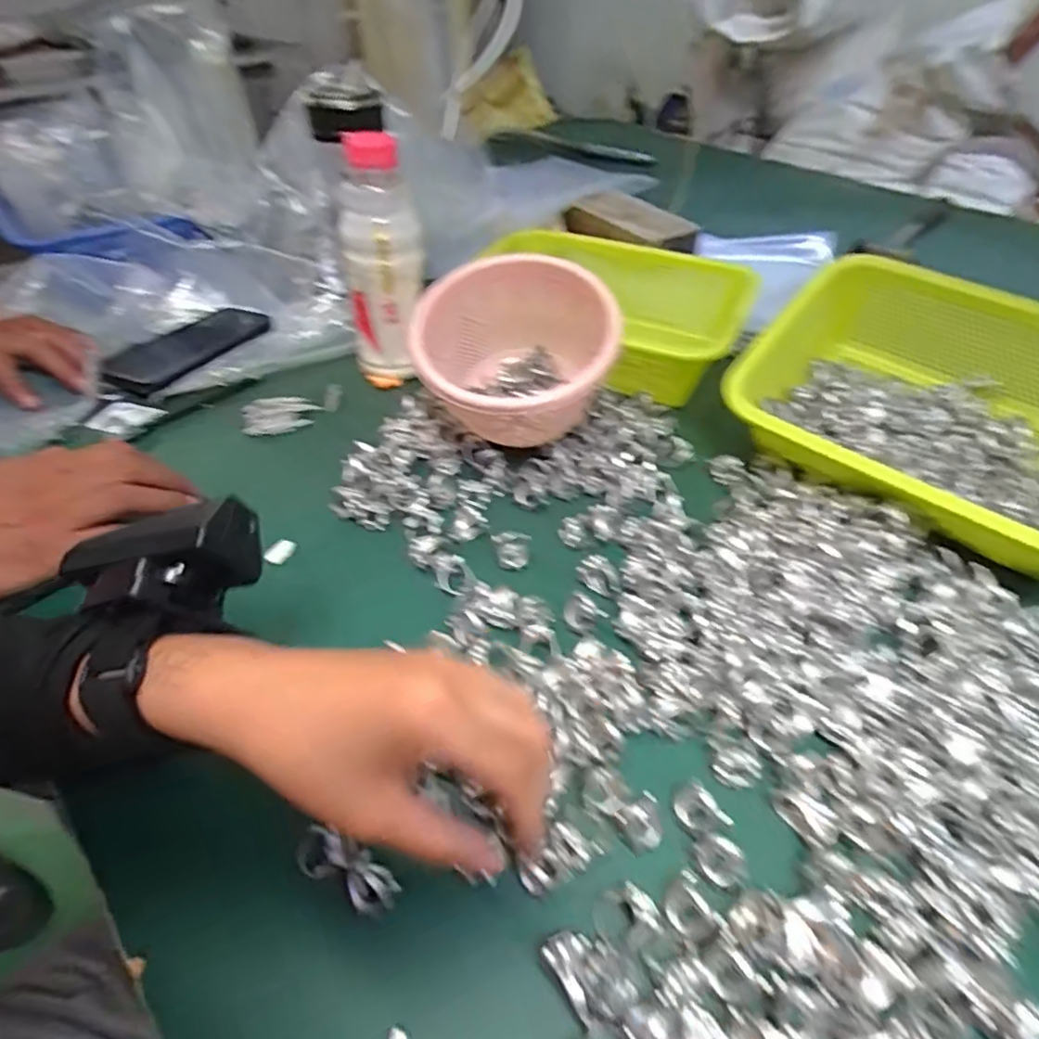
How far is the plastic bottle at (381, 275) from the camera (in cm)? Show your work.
Edges: (371, 130), (394, 386)
Physical size ≈ 22.4 cm
Apparent size = sqrt((394 - 371)^2 + (386 - 130)^2) = 257 px
Focal length ≈ 610 px
Distance = focal length * physical size / apparent size = 610 * 22.4 / 257 = 53.2 cm
